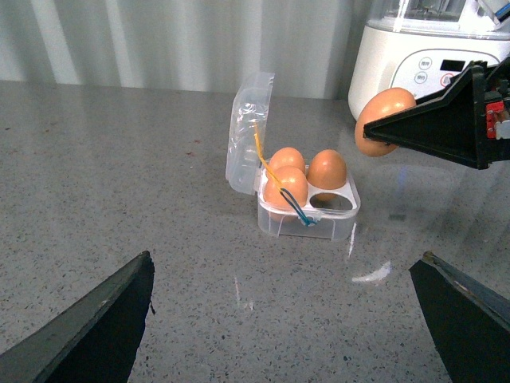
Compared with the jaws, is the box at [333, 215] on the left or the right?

right

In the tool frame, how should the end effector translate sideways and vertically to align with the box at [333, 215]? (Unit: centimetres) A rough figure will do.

right 6, down 9

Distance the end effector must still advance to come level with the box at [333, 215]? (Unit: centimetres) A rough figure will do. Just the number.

17

